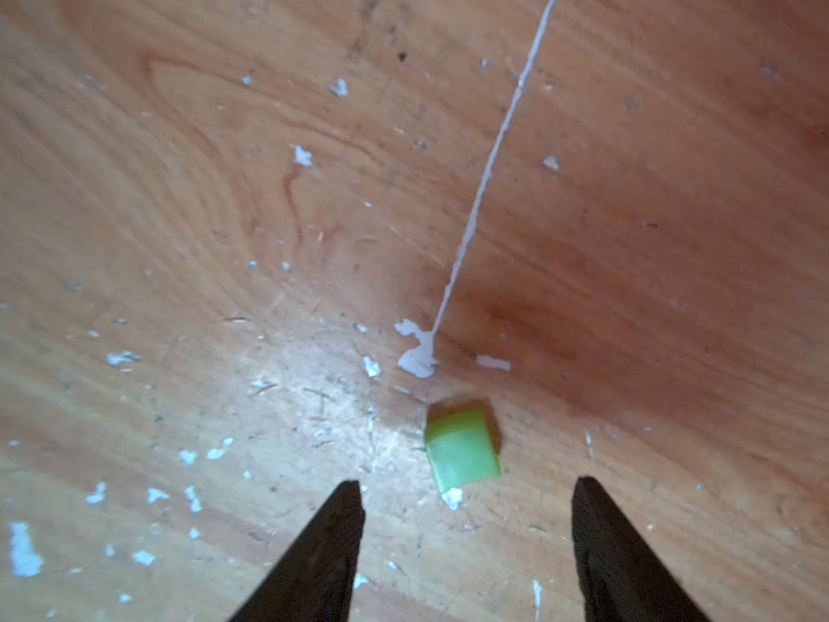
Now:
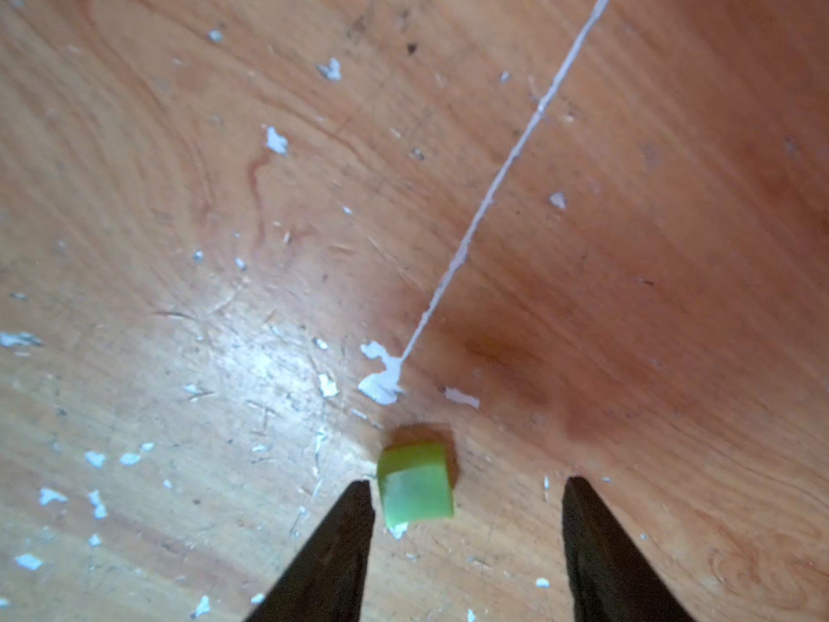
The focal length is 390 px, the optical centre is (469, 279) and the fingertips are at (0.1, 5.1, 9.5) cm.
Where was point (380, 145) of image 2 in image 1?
[387, 143]
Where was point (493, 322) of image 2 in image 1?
[510, 285]
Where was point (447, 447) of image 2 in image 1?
[486, 413]
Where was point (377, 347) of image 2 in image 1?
[410, 324]
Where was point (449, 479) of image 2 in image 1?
[492, 445]
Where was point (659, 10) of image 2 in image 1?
out of view
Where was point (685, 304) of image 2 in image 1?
[693, 241]
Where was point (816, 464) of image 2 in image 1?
out of view
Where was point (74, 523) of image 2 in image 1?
[176, 518]
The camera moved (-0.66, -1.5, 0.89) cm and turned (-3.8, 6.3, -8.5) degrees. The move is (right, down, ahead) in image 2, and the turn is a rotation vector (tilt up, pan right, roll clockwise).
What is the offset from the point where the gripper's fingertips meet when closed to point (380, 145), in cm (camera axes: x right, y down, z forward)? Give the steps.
In image 1: (387, 143)
Lens distortion: small
Without the rotation = (387, 143) rotated by (3.8, -6.3, 8.5) degrees = (363, 94)
Shift in y = 94 − 145 = -51 px
Pixels from centre = 94 − 279 = -185 px
Depth = (focal length × move down − pixels from centre × move ahead) / shift = (390 × (-1.5) − (-185) × 0.89) / (-51) = (-585 − (-164.65)) / (-51) = -420.35 / (-51) = 8.2 cm
Right of the camera ≈ -1.9 cm
Down from the camera ≈ -2.6 cm
Offset = (right, down, depth) − fingertips = (-1.9, -2.6, 8.2) − (0.1, 5.1, 9.5) = (-2.0, -7.7, -1.3) cm
Is that point where the fingertips would close? no
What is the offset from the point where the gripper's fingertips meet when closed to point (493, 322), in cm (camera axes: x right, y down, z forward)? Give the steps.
In image 1: (510, 285)
Lens distortion: small
Without the rotation = (510, 285) rotated by (3.8, -6.3, 8.5) degrees = (468, 262)
Shift in y = 262 − 322 = -60 px
Pixels from centre = 262 − 279 = -17 px
Depth = (focal length × move down − pixels from centre × move ahead) / shift = (390 × (-1.5) − (-17) × 0.89) / (-60) = (-585 − (-15.13)) / (-60) = -569.87 / (-60) = 9.5 cm
Right of the camera = (x − centre x) × depth / focal length = (493 − 469) × 9.5 / 390 = 0.6 cm
Down from the camera = (y − centre y) × depth / focal length = (322 − 279) × 9.5 / 390 = 1.0 cm
Offset = (right, down, depth) − fingertips = (0.6, 1.0, 9.5) − (0.1, 5.1, 9.5) = (0.5, -4.1, 0.0) cm
Is that point where the fingertips would close? no
